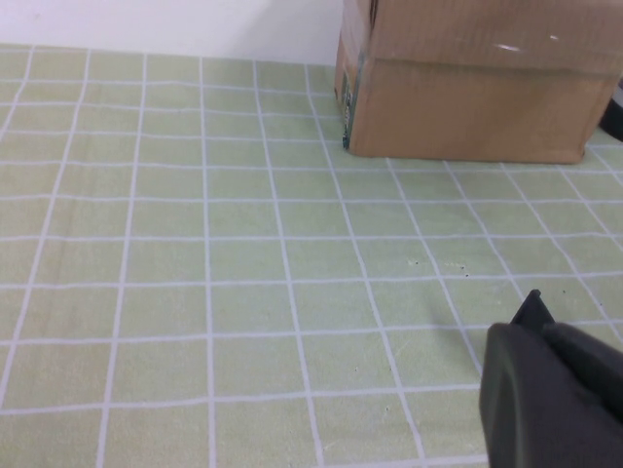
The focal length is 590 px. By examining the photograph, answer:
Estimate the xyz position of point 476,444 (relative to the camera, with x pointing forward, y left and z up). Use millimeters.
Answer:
(296, -84, -98)

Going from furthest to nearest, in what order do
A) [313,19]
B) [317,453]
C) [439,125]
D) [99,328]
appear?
[313,19] → [439,125] → [99,328] → [317,453]

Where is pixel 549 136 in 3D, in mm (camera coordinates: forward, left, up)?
(473, -192, 88)

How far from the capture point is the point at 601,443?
6.9 cm

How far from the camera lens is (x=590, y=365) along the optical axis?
0.092 metres

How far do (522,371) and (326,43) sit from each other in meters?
0.529

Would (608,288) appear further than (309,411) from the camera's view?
Yes

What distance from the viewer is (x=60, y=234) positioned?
0.377 metres

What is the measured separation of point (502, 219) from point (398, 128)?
0.106 m

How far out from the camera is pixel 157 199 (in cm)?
41.3

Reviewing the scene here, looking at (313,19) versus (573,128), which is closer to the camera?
(573,128)

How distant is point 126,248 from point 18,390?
0.363 feet

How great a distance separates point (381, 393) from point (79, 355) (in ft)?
0.523

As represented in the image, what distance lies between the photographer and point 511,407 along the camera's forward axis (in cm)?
7.8

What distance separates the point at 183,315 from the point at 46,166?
17.6cm

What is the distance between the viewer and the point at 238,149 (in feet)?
1.538

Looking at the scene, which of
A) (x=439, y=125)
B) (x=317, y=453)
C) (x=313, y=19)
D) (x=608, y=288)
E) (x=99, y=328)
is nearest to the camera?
(x=317, y=453)

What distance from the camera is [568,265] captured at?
0.404 metres

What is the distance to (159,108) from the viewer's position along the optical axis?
50.2cm

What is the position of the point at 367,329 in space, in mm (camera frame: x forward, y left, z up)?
(345, -35, -48)

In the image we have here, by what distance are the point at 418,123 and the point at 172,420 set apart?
289 mm

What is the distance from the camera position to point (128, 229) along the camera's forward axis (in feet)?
1.269
